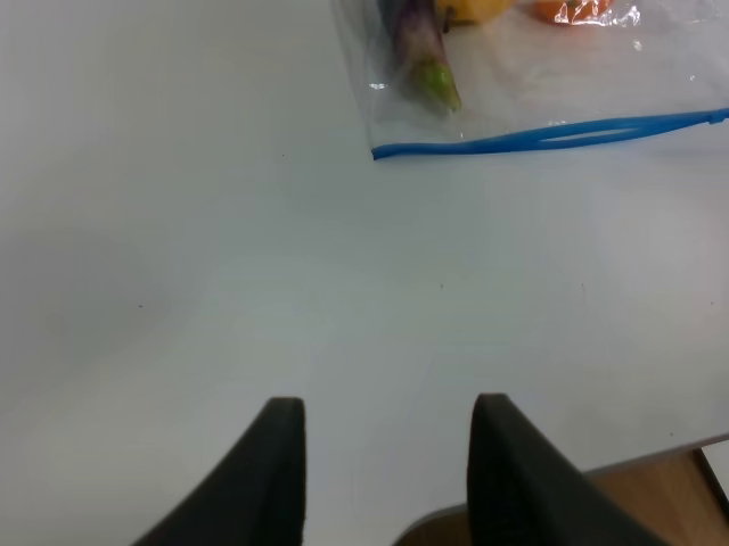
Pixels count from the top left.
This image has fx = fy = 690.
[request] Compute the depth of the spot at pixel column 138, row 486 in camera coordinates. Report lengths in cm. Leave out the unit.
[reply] 31.8
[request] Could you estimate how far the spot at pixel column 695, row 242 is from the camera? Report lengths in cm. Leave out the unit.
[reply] 43.0
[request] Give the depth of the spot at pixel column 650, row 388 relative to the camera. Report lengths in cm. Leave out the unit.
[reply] 36.9
